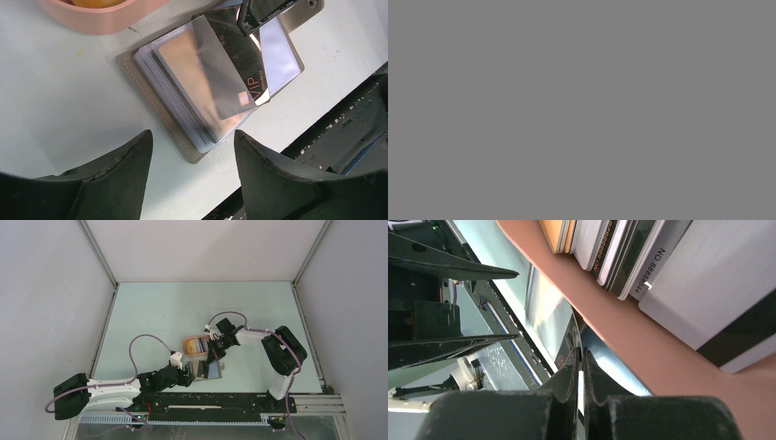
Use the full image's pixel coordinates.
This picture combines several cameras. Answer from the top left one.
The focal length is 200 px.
the dark card at 247,69 L-R distance from jaws (millimetres)	47 to the right
the open card holder at 156,110 lateral displacement (millimetres)	30 to the left
the peach tray at 100,20 lateral position vs fingertips (millimetres)	55 to the left
